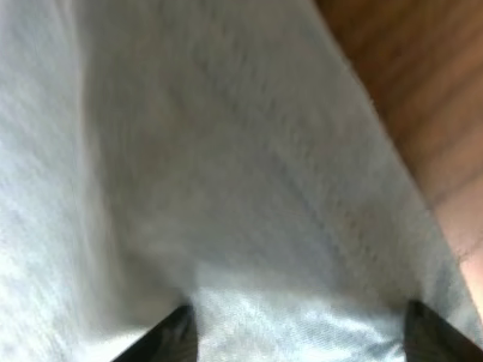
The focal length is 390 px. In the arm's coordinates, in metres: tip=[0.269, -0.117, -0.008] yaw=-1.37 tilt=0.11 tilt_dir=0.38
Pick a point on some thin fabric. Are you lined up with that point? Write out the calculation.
Thin fabric: pixel (162, 172)
Spot straight below the gripper: (298, 326)
Offset right in the picture ≈ -0.029 m
Offset up in the picture ≈ 0.041 m
Picture right, in the arm's axes = (cos(yaw), sin(yaw)) = (cos(-1.37), sin(-1.37)) = (0.199, -0.980)
Picture up, in the arm's axes = (-sin(yaw), cos(yaw)) = (0.980, 0.199)
Move = offset right * picture right + offset up * picture up = -0.029 * (0.199, -0.980) + 0.041 * (0.980, 0.199) = (0.034, 0.037) m
New position = tip + move = (0.269, -0.117) + (0.034, 0.037) = (0.303, -0.080) m
Length of the move = sqrt(0.034^2 + 0.037^2) = 0.050 m
Lined up (within 0.02 m)? 0.050 >= 0.02, so no
